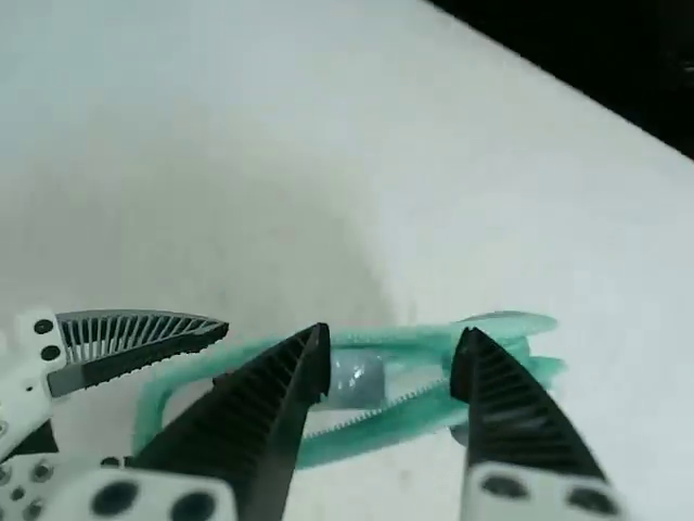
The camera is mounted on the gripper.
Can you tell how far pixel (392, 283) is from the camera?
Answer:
around 14.1 inches
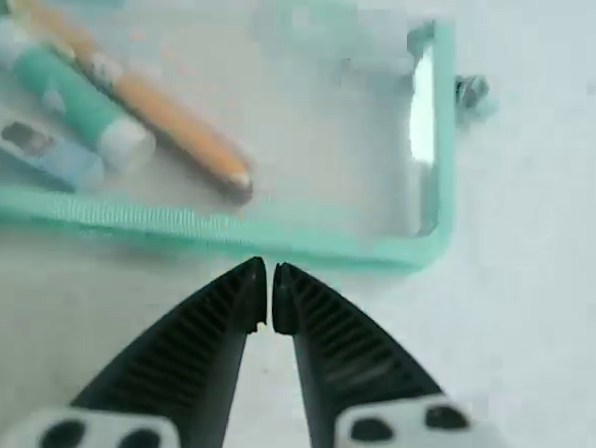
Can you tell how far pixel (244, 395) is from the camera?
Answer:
around 7.1 inches
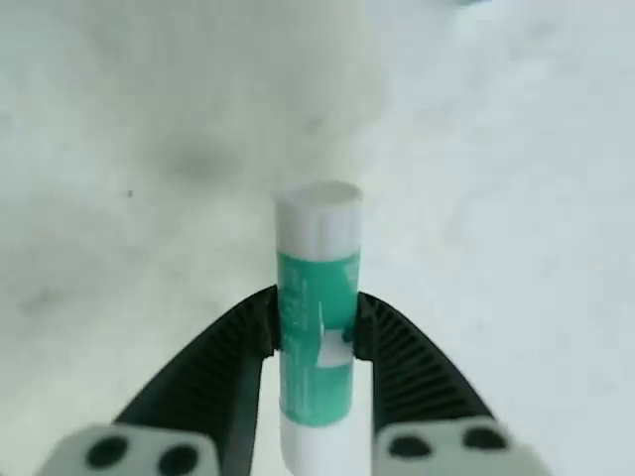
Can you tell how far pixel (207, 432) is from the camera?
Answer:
around 3.2 inches
